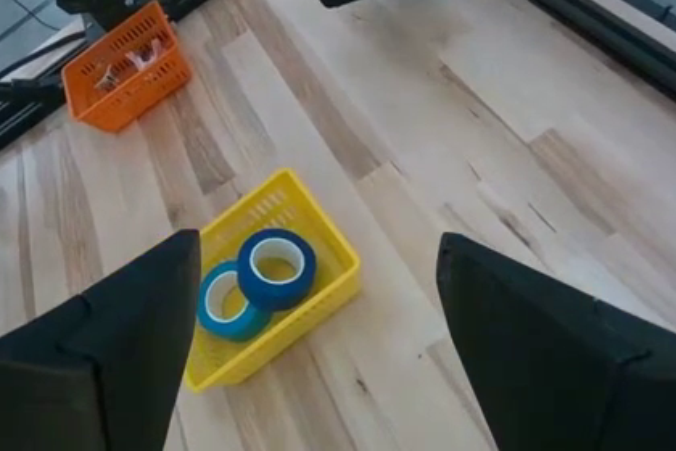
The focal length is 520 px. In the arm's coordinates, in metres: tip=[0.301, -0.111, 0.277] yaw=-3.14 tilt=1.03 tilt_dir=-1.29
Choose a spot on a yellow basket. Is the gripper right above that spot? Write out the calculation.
Yellow basket: at (279, 206)
Spot straight below the gripper: (482, 434)
Error right in the picture ~ -0.124 m
Error up in the picture ~ 0.176 m
Picture right, in the arm's axes = (cos(yaw), sin(yaw)) = (cos(-3.14), sin(-3.14)) = (-1.000, -0.002)
Picture up, in the arm's axes = (-sin(yaw), cos(yaw)) = (0.002, -1.000)
Move = error right * picture right + error up * picture up = -0.124 * (-1.000, -0.002) + 0.176 * (0.002, -1.000) = (0.124, -0.176) m
New position = tip + move = (0.301, -0.111) + (0.124, -0.176) = (0.425, -0.287) m
Distance to move = sqrt(0.124**2 + (-0.176)**2) = 0.215 m
Lined up (within 0.02 m)? 0.215 >= 0.02, so no
